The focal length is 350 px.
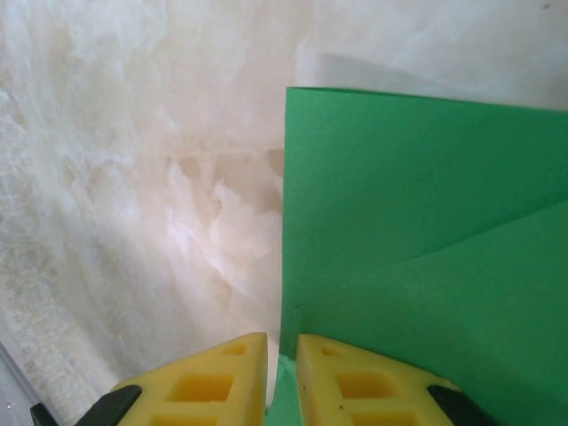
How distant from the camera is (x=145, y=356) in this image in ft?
0.522

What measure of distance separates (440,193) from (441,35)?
0.083 ft

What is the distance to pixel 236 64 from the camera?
0.271 ft

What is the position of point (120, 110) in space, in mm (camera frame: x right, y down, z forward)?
(-57, -37, 121)

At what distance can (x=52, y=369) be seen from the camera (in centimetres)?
28.8

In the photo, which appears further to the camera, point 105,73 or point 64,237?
point 64,237

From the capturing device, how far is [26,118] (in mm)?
181

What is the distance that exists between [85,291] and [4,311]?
260 millimetres

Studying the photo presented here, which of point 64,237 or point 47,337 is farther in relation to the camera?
point 47,337

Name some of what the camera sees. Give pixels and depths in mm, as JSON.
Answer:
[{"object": "paper plane", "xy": [426, 222], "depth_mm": 62}]

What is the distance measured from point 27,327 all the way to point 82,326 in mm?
154

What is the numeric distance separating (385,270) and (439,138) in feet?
0.089

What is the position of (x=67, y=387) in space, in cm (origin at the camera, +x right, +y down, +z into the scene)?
(-16.9, 13.4, 27.0)

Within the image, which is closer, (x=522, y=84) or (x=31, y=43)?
(x=522, y=84)

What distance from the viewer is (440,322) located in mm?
65

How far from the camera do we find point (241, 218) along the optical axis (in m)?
0.095

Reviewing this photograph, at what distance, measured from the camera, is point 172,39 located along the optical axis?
0.095 meters

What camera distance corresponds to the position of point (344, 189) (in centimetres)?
7.1
